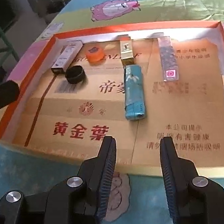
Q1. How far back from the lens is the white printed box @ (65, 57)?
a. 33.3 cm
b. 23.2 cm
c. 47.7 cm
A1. a

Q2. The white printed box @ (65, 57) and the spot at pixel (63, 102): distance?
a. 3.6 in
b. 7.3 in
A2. a

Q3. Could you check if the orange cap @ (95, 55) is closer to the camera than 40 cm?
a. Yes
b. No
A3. a

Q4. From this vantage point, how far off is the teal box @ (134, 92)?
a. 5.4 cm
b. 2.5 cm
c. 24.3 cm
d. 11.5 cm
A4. c

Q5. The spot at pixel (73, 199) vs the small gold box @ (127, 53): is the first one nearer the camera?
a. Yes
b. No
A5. a

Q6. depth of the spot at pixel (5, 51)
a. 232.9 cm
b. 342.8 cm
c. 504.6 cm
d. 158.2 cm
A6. d

